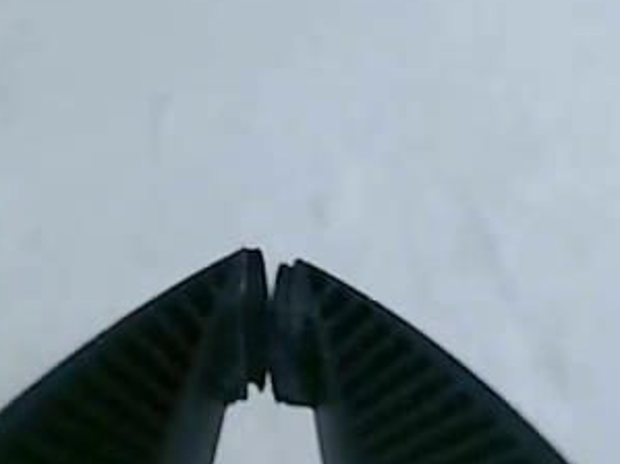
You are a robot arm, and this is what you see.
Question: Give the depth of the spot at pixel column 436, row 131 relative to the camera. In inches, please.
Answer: about 10.0 in

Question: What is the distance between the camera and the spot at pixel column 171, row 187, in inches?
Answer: about 10.2 in

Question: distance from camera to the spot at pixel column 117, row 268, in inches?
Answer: about 9.8 in

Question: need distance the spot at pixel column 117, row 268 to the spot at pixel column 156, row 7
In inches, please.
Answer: about 3.6 in

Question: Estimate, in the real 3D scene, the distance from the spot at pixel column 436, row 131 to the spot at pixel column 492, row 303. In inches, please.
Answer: about 2.0 in

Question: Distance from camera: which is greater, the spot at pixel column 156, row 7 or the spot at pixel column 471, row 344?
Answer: the spot at pixel column 156, row 7

